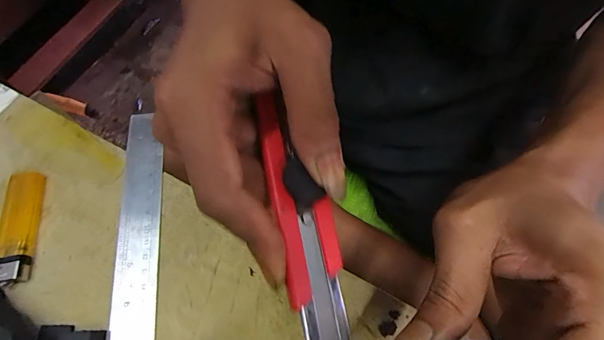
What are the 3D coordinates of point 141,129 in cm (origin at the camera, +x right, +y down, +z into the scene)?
(-12.7, -3.2, 28.2)

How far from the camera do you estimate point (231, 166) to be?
0.132 m

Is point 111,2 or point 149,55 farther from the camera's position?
point 149,55

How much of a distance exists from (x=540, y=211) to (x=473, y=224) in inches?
1.00

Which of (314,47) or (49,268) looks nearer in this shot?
(314,47)

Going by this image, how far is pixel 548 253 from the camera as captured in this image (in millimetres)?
133

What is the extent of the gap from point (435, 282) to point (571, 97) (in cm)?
16.1

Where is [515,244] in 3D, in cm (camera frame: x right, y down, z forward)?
(8.5, 2.9, 14.3)

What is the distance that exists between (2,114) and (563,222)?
15.75 inches

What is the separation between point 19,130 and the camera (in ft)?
0.968

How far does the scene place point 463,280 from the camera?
0.482ft

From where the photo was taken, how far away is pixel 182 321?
0.226m

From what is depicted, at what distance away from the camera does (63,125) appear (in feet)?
0.950

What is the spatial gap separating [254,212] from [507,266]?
0.102 meters

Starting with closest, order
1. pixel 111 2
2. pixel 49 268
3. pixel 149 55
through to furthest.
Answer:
pixel 49 268, pixel 111 2, pixel 149 55

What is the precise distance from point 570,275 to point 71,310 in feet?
0.891

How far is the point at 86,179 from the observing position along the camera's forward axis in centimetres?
27.2

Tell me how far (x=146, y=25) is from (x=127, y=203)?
4.277 ft

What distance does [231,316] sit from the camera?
226mm

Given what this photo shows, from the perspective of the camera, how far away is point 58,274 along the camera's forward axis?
0.242m

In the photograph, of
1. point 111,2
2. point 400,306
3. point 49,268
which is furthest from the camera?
point 111,2

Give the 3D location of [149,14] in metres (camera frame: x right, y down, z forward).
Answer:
(-0.577, -0.590, 1.345)

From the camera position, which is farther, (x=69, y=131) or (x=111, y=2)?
(x=111, y=2)
